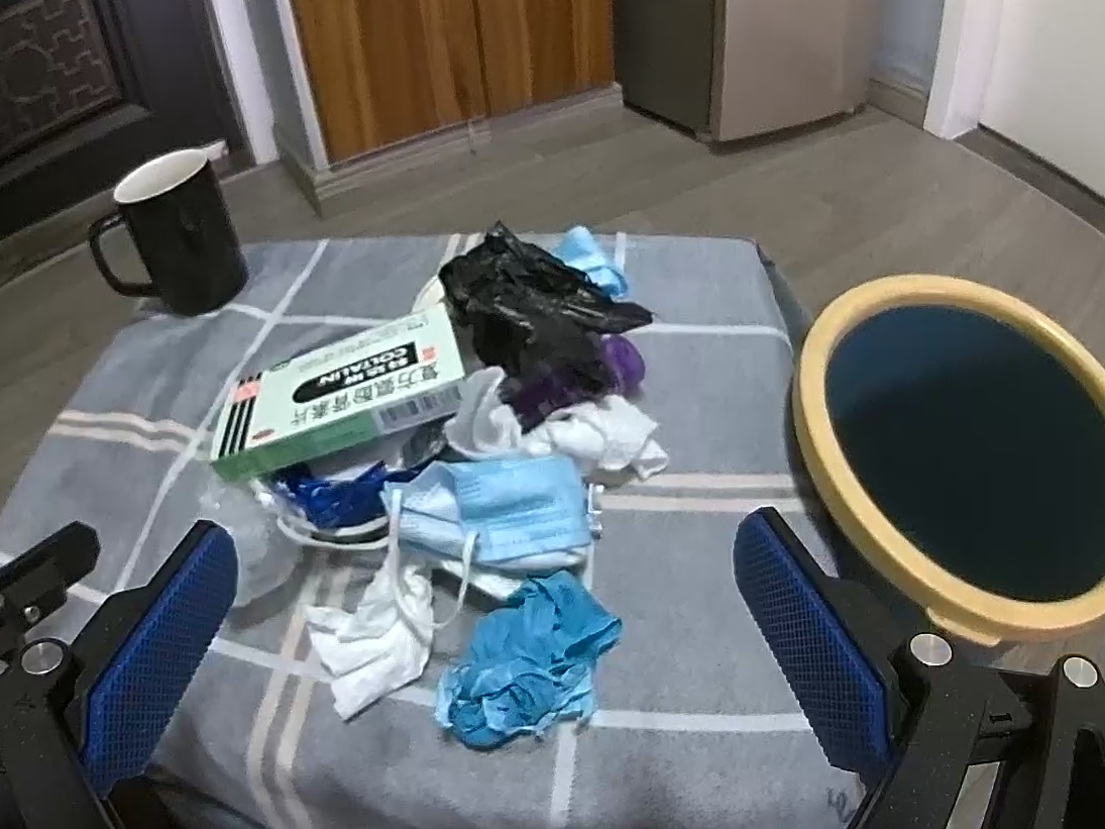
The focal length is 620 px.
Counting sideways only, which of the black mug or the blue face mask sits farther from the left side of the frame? the blue face mask
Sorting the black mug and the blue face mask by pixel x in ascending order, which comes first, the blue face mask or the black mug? the black mug
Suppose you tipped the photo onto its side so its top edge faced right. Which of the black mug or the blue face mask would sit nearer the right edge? the black mug
